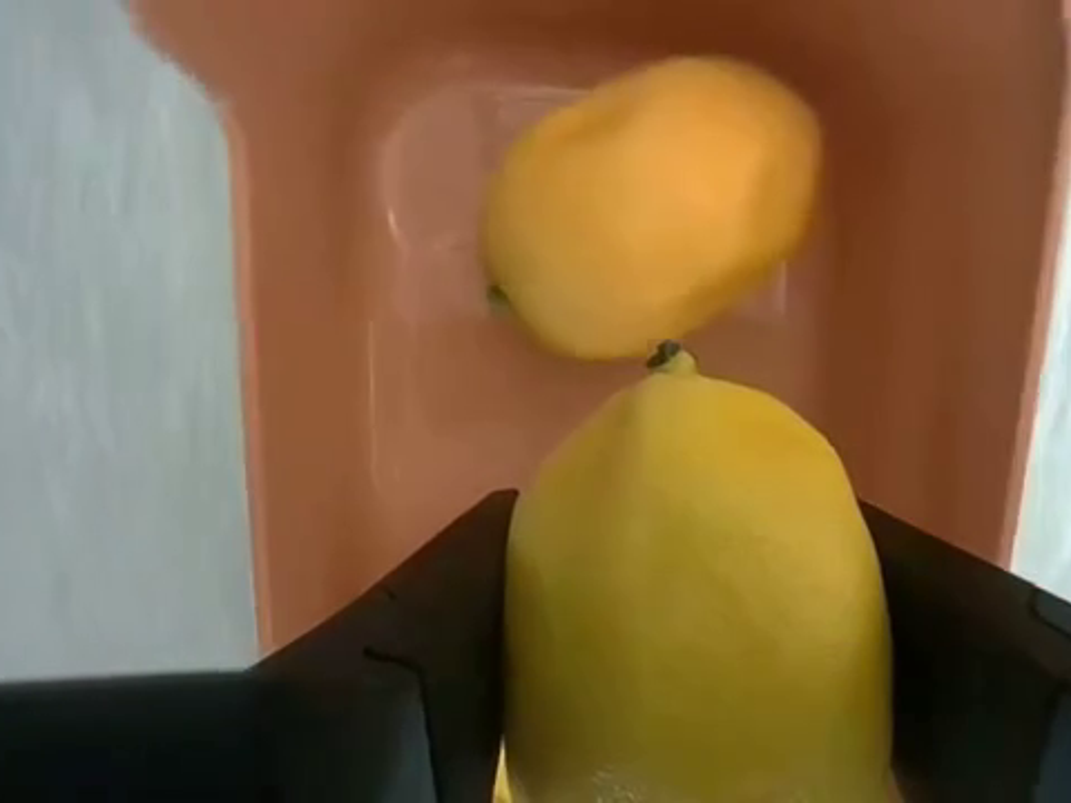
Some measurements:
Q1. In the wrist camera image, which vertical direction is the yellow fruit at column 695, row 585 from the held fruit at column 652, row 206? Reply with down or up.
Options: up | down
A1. down

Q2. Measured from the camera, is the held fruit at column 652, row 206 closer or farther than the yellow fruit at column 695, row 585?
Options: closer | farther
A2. farther

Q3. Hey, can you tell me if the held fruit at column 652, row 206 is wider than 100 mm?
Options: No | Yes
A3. No

